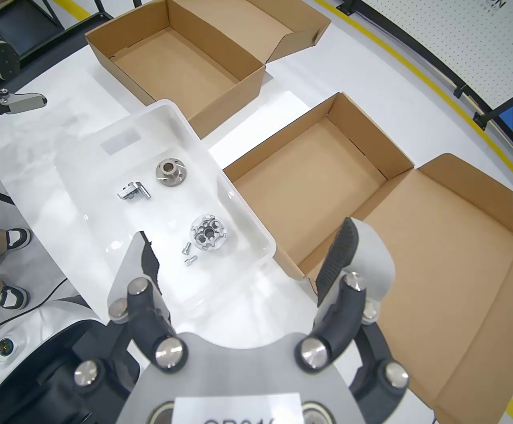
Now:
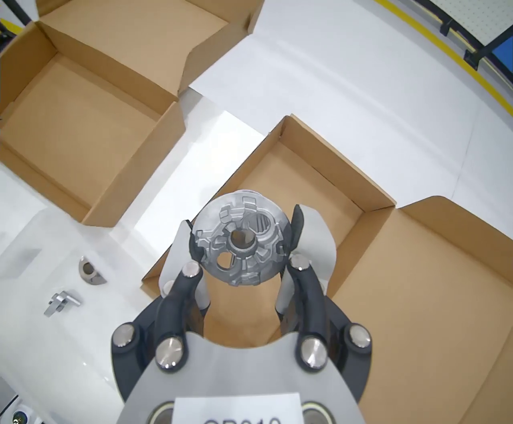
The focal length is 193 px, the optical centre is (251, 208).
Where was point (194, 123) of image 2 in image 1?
[265, 93]
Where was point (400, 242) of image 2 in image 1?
[418, 191]
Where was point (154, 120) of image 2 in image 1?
[235, 84]
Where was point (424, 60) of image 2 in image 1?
[436, 112]
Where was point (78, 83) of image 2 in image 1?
[183, 48]
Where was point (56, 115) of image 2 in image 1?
[161, 64]
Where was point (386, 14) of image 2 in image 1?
[406, 71]
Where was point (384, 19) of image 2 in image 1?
[403, 75]
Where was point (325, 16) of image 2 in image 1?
[354, 64]
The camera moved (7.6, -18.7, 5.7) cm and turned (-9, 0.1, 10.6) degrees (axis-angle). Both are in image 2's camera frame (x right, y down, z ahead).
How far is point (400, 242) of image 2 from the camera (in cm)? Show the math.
Match in image 1: (418, 191)
Lens distortion: too large to triangulate
Depth ~ 26.6 cm
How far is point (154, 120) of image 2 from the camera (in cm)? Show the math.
Match in image 1: (235, 84)
Lens distortion: small
Without the rotation = (235, 84) rotated by (9, -0.1, -10.6) degrees = (204, 42)
Shift in y = 42 - 120 = -78 px
Pixels from centre = 42 - 208 = -166 px
Depth = (focal length * move down - pixels from centre * move ahead) / shift = (193 * (-18.7) - (-166) * 5.7) / (-78) = (-3609.1 - (-946.2)) / (-78) = -2662.9 / (-78) = 34.1 cm
